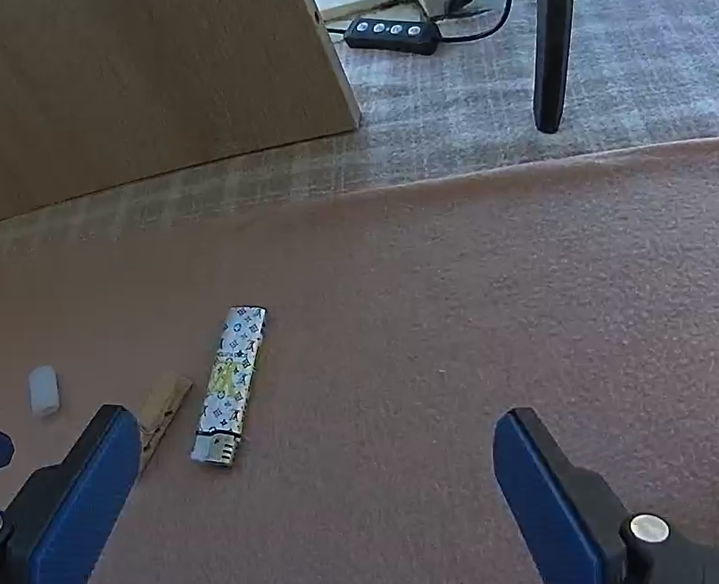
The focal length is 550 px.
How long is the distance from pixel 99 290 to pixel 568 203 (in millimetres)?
290

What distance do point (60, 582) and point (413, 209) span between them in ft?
0.79

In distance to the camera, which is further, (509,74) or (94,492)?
(509,74)

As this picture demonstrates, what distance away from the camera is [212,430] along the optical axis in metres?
0.25

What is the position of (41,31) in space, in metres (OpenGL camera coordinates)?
(-0.198, 0.164, -0.276)

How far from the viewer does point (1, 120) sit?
33.7 centimetres

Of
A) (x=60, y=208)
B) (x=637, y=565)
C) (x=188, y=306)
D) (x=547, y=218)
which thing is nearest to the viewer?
(x=637, y=565)

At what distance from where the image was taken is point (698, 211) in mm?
223

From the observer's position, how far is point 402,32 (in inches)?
13.39

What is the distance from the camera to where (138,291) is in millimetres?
323

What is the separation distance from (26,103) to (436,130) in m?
0.28

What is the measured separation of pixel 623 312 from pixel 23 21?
374 mm

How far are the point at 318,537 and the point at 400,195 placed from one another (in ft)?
0.57

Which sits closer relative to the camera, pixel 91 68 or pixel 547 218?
pixel 547 218

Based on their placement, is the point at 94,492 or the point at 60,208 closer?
the point at 94,492

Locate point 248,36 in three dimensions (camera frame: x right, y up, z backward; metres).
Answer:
(-0.060, 0.142, -0.277)

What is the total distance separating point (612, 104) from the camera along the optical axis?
0.887ft

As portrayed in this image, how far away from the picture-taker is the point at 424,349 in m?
0.24

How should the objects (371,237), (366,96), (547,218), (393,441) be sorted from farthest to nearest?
(366,96), (371,237), (547,218), (393,441)

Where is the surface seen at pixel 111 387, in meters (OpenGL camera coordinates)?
(-0.144, -0.057, -0.295)

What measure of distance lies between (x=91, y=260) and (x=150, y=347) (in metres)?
0.10

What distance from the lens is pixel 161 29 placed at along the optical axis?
27.6cm

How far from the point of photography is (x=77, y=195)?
1.303 feet
